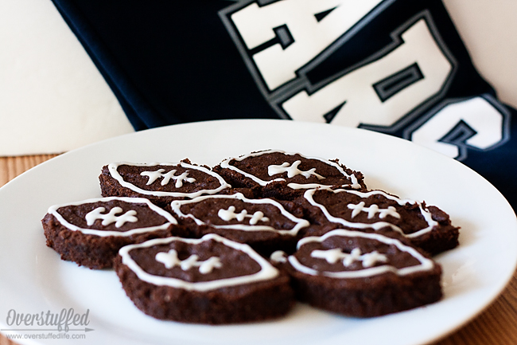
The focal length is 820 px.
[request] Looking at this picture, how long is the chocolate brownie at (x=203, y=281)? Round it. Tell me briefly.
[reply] About 3 inches, I think.
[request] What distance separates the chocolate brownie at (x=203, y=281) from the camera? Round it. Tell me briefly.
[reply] That's 13 inches.
